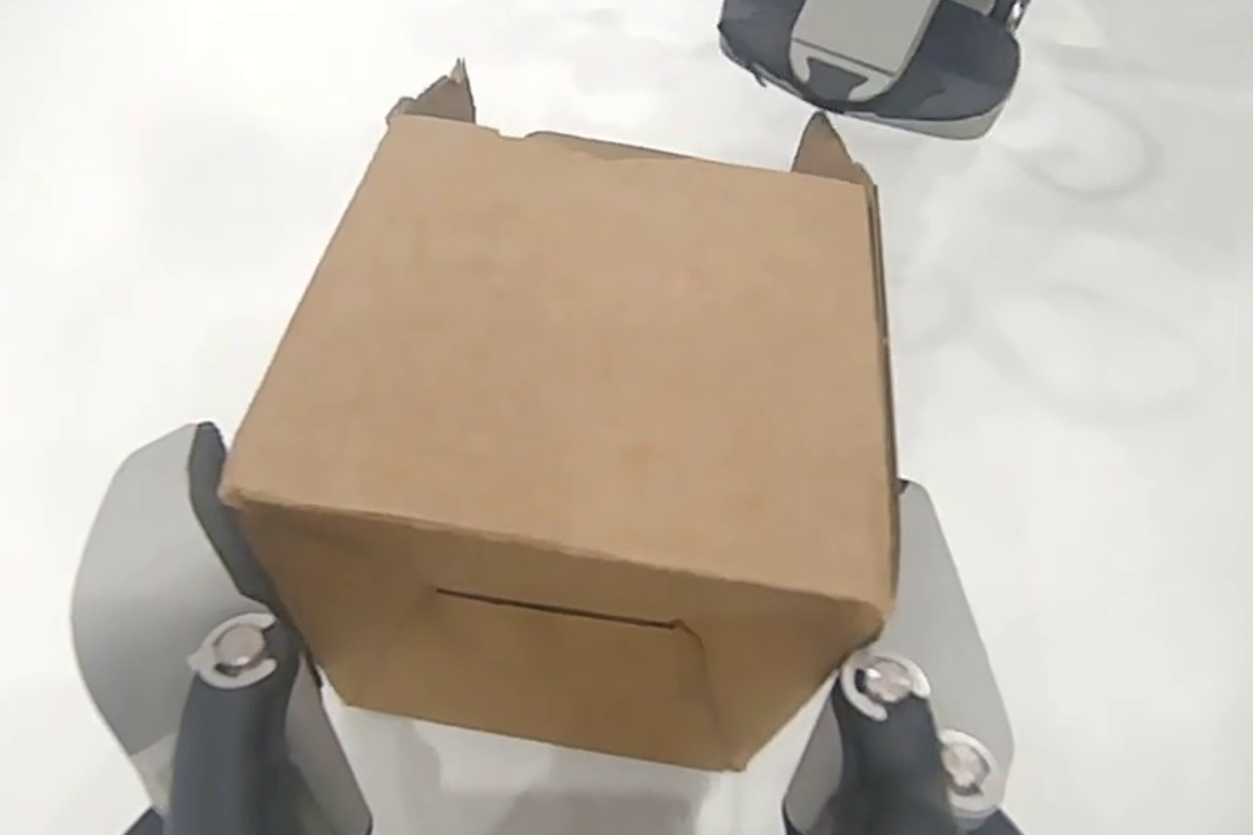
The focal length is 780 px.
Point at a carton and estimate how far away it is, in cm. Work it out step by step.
Pixel: (587, 361)
Edge pixels: (245, 417), (895, 459)
Size in pixels = √((895 - 245)² + (459 - 417)²) = 651 px
Physical size ≈ 8.1 cm
Depth = focal length · physical size / size in pixels = 780 · 8.1 / 651 = 9.7 cm
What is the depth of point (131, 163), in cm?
23.8
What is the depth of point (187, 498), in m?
0.095
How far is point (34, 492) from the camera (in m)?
0.175
